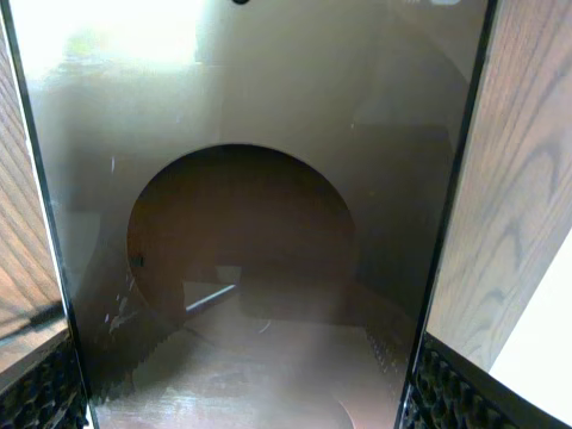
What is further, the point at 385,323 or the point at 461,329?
the point at 461,329

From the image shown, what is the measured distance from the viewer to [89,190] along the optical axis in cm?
7.4

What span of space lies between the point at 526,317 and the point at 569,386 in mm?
108

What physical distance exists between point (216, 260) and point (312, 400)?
0.042 metres

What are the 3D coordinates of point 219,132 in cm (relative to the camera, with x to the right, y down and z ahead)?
(-1.3, -1.5, 7.2)

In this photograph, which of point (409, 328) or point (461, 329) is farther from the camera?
point (461, 329)

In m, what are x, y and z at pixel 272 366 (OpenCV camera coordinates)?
(-0.003, 0.035, 0.088)

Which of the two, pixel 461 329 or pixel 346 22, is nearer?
pixel 346 22

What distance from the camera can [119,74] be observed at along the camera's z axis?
0.068 meters

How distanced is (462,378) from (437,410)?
0.010 meters

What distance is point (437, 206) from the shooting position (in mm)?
78

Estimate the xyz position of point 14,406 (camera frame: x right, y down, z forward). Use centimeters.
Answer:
(-4.4, 3.1, 5.9)

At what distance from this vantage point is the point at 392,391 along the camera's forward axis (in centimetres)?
9.2

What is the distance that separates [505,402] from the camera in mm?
63

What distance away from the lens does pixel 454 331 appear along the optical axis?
0.578m

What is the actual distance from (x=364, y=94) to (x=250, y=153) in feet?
0.076

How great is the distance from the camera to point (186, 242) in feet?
0.258

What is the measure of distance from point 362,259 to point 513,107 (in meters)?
0.289

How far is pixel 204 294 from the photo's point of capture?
0.082 meters

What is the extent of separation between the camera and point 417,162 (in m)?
0.075

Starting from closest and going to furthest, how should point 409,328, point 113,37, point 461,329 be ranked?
1. point 113,37
2. point 409,328
3. point 461,329

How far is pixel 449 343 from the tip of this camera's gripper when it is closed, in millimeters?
597

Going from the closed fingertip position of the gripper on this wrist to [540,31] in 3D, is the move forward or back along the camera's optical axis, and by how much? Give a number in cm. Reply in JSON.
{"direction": "forward", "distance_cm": 17.3}

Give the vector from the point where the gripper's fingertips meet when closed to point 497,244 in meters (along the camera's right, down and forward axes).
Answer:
(0.243, 0.000, 0.353)

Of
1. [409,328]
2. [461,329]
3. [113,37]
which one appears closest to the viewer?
[113,37]

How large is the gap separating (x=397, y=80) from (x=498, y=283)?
53.1cm

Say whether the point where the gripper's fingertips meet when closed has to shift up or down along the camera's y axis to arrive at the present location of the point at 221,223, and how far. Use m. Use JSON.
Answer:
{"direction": "up", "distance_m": 0.032}
